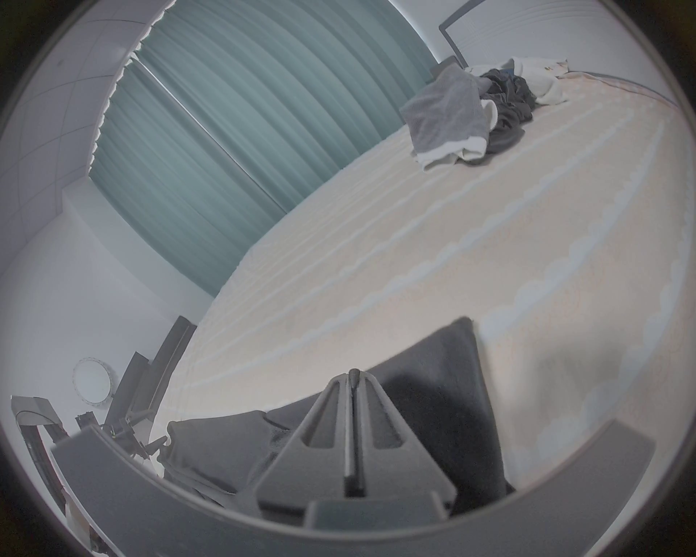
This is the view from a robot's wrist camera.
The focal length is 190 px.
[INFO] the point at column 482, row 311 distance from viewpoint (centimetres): 10.8
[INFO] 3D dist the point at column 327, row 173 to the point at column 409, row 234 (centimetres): 141.5
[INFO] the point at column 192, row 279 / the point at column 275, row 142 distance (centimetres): 195.4
